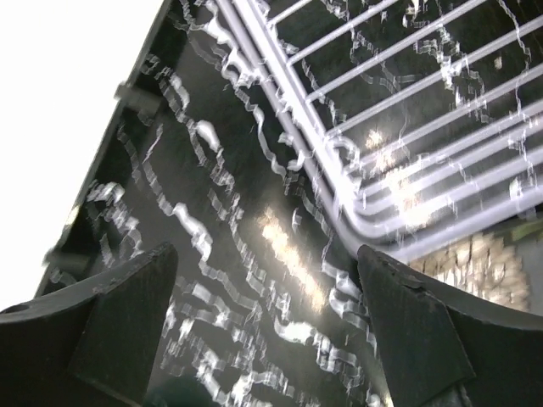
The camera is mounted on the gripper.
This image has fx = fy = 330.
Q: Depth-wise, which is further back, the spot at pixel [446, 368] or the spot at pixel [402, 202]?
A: spot at pixel [402, 202]
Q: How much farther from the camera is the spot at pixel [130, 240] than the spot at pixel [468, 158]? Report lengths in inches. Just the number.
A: 1.6
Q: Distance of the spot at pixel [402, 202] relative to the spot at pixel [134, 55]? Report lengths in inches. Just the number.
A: 9.1
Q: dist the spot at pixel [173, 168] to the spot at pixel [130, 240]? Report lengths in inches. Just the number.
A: 3.1
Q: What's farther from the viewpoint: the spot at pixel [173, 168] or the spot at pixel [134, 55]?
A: spot at pixel [173, 168]
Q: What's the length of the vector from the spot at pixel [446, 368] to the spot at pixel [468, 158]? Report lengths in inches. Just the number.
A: 8.8
